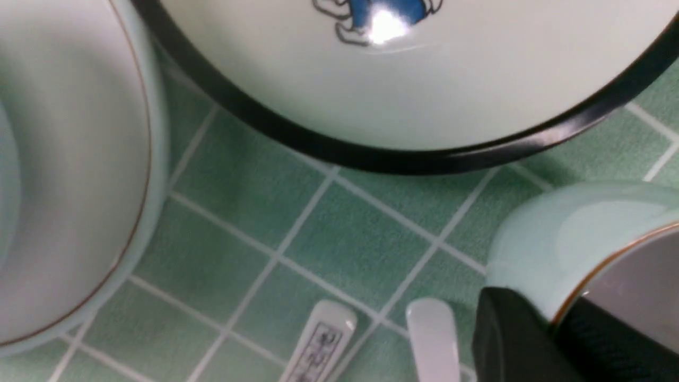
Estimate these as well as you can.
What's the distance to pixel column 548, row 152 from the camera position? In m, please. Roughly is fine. 0.17m.
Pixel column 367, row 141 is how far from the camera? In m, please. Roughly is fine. 0.15m.
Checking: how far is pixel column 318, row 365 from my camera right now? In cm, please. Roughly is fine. 19cm.
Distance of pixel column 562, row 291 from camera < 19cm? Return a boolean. True
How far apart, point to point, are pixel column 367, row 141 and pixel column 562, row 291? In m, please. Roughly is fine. 0.08m.
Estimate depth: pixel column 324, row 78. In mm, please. 160mm.
